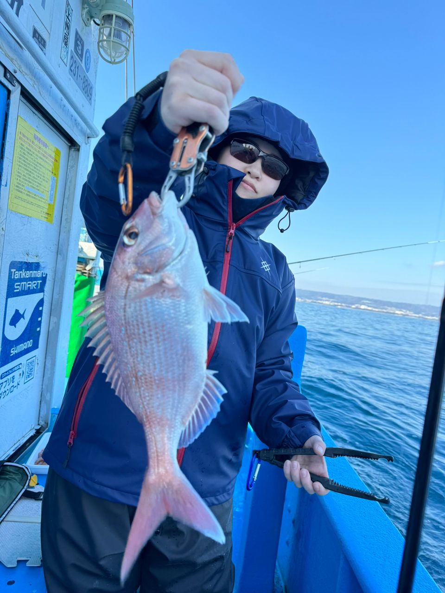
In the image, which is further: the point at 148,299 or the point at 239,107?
the point at 239,107

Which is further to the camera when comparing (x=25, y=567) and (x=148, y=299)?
(x=25, y=567)

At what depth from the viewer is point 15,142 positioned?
8.87 feet

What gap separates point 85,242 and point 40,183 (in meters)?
4.70

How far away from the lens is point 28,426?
3518 mm

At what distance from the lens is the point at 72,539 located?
1.58m

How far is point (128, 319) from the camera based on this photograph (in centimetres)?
121

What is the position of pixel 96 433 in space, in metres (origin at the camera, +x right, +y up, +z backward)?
(-0.55, -0.60, -1.59)

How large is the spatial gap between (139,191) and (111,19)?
3.01 metres

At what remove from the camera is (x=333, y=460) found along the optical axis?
259cm

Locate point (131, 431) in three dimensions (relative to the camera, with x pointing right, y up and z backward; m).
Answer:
(-0.41, -0.60, -1.62)

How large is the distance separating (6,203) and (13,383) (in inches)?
59.9

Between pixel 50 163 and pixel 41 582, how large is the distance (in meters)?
3.16

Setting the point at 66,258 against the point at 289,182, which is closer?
the point at 289,182

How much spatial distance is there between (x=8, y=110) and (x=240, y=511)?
142 inches

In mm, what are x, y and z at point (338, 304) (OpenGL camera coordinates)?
(19724, -1378, -61594)

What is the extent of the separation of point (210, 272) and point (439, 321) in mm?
1031

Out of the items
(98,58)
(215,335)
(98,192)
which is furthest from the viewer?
(98,58)

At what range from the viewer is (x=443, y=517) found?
4.20 m

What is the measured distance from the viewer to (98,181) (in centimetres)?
140

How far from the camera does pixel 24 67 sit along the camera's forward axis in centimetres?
256

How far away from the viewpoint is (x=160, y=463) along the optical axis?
116 cm

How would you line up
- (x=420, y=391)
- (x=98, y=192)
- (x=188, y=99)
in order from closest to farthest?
(x=188, y=99), (x=98, y=192), (x=420, y=391)
